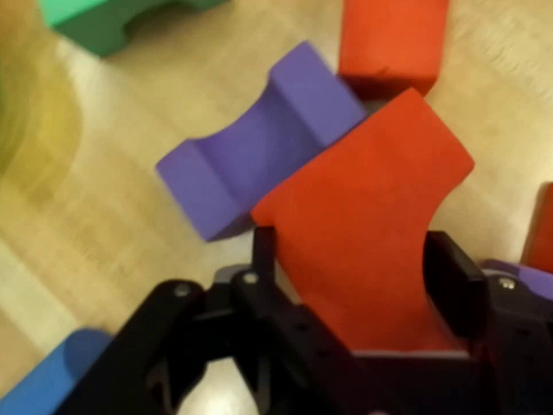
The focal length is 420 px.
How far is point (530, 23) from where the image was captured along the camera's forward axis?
177 mm

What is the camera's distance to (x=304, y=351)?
8.6 centimetres

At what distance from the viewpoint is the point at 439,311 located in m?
0.150

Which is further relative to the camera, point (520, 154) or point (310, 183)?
point (520, 154)

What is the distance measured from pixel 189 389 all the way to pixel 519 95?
171mm

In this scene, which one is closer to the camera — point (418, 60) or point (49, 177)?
point (418, 60)

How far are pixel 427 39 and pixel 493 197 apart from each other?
74mm

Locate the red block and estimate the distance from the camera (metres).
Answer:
[362,213], 0.150 metres

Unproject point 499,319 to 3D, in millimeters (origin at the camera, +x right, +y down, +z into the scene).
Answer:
(52, 26, 98)

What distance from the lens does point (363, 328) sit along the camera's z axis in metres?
0.149

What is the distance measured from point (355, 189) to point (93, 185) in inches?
5.33

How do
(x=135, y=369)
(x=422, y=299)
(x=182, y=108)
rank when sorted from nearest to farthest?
(x=135, y=369) < (x=422, y=299) < (x=182, y=108)

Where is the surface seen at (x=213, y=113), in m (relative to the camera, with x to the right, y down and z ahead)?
(-0.030, -0.045, 0.201)

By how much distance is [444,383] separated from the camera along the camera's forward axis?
0.286ft

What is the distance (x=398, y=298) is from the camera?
5.79 inches

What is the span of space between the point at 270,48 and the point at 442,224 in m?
0.111

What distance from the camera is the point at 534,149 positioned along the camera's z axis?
177 mm

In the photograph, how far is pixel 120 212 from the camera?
0.687ft
